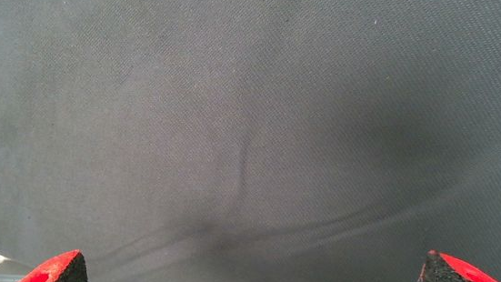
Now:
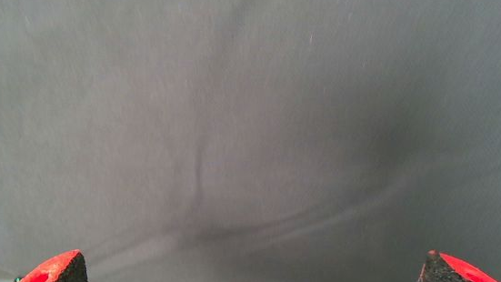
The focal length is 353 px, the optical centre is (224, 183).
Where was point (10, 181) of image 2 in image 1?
[41, 174]
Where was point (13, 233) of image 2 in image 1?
[42, 229]
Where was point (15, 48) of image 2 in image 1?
[51, 33]
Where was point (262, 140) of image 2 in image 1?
[314, 133]
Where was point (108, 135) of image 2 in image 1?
[147, 126]
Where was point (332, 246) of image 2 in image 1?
[386, 248]
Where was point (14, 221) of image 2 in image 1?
[44, 216]
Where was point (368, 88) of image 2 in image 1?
[437, 76]
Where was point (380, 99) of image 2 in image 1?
[450, 88]
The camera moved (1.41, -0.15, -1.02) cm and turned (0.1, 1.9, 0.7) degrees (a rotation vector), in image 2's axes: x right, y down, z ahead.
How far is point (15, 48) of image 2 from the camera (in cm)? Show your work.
Same point in image 1: (51, 33)
Lens distortion: small
Corrected for the turn = (51, 33) rotated by (-0.1, -1.9, -0.7) degrees = (35, 33)
Disparity in x = 35 − 15 = 20 px
Pixels from centre = 35 − 224 = -189 px
Depth = (focal length × move right − pixels from centre × move ahead) ÷ disparity = (353 × 1.41 − (-189) × (-1.02)) ÷ 20 = (497.73 − 192.78) ÷ 20 = 304.95 ÷ 20 = 15.2 cm
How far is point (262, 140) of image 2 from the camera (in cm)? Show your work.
Same point in image 1: (314, 133)
Lens distortion: small
Corrected for the turn = (314, 133) rotated by (-0.1, -1.9, -0.7) degrees = (301, 133)
Disparity in x = 301 − 262 = 39 px
Pixels from centre = 301 − 224 = 77 px
Depth = (focal length × move right − pixels from centre × move ahead) ÷ disparity = (353 × 1.41 − 77 × (-1.02)) ÷ 39 = (497.73 − (-78.54)) ÷ 39 = 576.27 ÷ 39 = 14.8 cm
